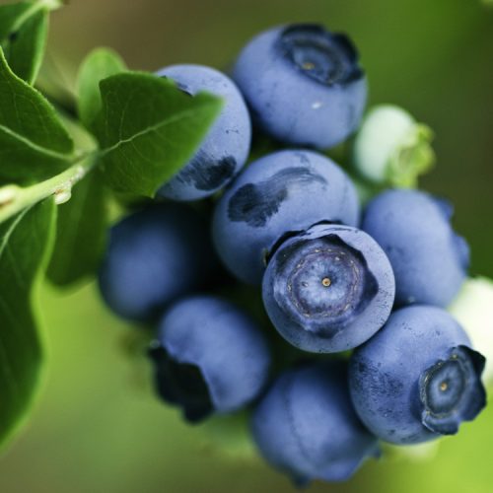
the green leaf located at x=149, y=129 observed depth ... 104 millimeters
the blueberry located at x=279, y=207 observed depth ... 108 millimeters
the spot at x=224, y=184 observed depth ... 113 millimeters
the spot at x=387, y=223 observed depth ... 116 millimeters
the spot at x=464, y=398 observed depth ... 112 millimeters
